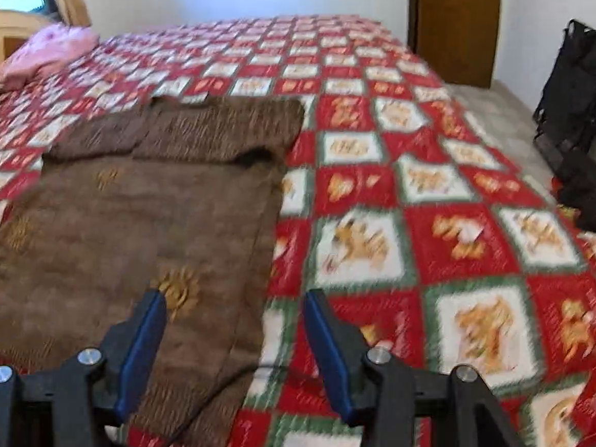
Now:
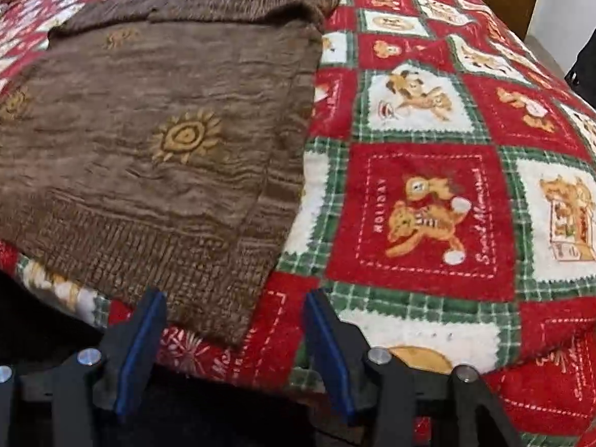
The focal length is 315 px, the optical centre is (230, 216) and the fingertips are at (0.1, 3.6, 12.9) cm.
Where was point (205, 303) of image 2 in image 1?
[196, 431]
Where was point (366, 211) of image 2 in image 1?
[308, 361]
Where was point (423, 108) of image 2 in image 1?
[362, 258]
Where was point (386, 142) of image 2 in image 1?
[328, 298]
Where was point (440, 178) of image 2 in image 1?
[369, 326]
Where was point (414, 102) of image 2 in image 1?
[356, 252]
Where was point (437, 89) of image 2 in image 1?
[378, 234]
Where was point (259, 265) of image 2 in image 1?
[231, 404]
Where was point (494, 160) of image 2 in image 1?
[416, 304]
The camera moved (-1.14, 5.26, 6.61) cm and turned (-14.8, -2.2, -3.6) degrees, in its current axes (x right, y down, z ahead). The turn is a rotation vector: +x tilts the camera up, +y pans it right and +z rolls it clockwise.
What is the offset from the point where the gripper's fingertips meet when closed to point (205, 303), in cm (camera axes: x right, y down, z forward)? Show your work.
In image 1: (196, 431)
Lens distortion: too large to triangulate
Estimated depth ≈ 14.4 cm
Right of the camera = (x - centre x) · depth / focal length = (205 - 230) · 14.4 / 315 = -1.1 cm
Down from the camera = (y - centre y) · depth / focal length = (303 - 216) · 14.4 / 315 = 4.0 cm
From the fingertips = (right, down, depth) - fingertips = (-1.1, 4.0, 14.4) - (0.1, 3.6, 12.9) = (-1.2, 0.4, 1.5) cm
Is that point where the fingertips would close? maybe
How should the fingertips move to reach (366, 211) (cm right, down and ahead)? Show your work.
In image 1: (308, 361)
Lens distortion: too large to triangulate
Estimated depth ≈ 14.8 cm
Right of the camera ≈ 6.8 cm
Down from the camera ≈ -0.3 cm
From the fingertips = (right, down, depth) - fingertips = (6.8, -0.3, 14.8) - (0.1, 3.6, 12.9) = (6.7, -3.9, 1.9) cm
Is that point where the fingertips would close? no
